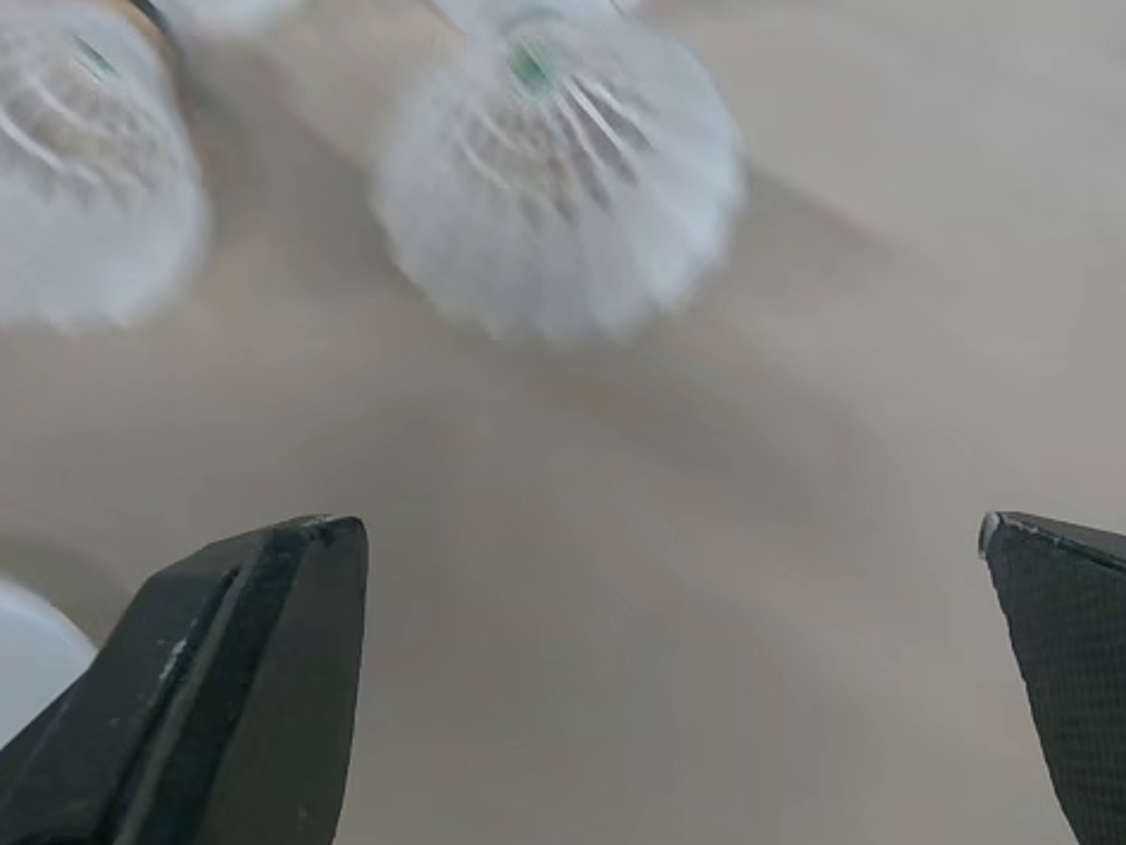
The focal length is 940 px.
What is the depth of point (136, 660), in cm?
6.5
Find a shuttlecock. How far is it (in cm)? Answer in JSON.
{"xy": [563, 179], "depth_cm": 18.6}
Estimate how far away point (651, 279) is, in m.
0.18
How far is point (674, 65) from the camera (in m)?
0.18
